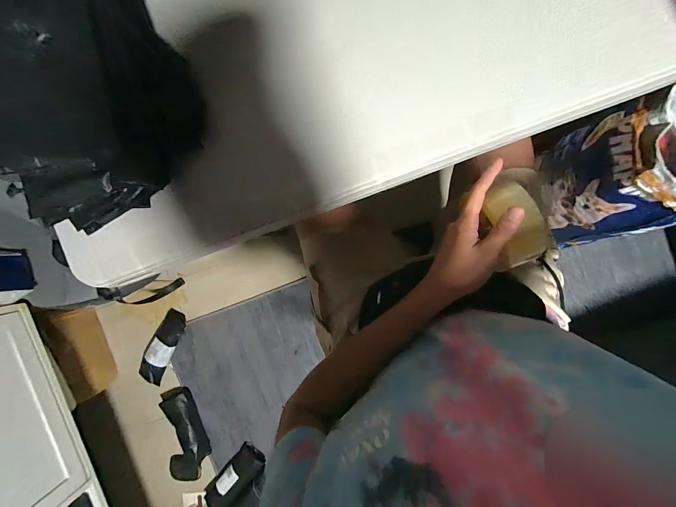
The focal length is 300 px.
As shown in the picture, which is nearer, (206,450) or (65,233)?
(65,233)

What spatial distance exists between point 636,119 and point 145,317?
1.54m

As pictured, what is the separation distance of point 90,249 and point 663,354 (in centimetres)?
143.3

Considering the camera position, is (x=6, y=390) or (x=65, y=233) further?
(x=6, y=390)

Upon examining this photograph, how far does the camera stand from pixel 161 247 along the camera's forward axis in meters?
0.39

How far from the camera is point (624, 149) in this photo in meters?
0.58

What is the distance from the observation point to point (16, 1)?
0.29 metres

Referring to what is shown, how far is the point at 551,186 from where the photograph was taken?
0.78 m

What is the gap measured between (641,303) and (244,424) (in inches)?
56.92

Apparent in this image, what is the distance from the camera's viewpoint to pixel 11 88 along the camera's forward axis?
0.29 m

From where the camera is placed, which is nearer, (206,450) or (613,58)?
(613,58)

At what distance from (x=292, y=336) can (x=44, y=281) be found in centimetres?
87.1

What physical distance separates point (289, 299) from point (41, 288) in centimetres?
82.9

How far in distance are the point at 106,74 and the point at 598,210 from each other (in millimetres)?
898

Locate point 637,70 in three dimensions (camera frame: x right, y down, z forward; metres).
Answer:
(0.314, -0.192, 0.316)

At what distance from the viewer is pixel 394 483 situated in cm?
21.6

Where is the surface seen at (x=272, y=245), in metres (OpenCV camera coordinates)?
(-0.256, -0.030, 1.172)

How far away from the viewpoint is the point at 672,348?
0.89m

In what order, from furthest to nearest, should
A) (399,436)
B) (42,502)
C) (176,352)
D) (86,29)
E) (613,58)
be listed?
(176,352), (42,502), (613,58), (86,29), (399,436)

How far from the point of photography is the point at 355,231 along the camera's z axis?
1.928 ft

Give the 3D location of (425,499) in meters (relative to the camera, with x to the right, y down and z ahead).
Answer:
(0.058, 0.165, 0.202)

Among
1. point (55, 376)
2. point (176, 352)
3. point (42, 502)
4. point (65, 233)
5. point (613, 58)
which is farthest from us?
point (176, 352)

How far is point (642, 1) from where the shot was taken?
11.98 inches
